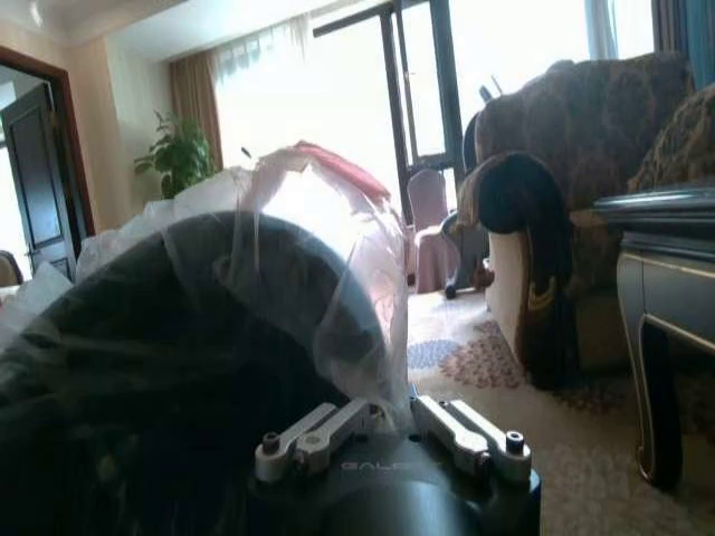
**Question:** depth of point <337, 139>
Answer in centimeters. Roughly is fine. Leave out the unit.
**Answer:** 404

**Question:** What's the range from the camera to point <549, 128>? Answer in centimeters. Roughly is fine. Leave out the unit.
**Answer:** 170

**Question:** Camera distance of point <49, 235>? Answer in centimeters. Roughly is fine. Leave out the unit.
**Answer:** 343

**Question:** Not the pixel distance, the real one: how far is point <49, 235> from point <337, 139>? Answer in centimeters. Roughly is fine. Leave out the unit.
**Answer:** 288

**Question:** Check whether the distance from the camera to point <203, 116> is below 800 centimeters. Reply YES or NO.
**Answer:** YES

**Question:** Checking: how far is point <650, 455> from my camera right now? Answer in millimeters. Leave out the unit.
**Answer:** 800

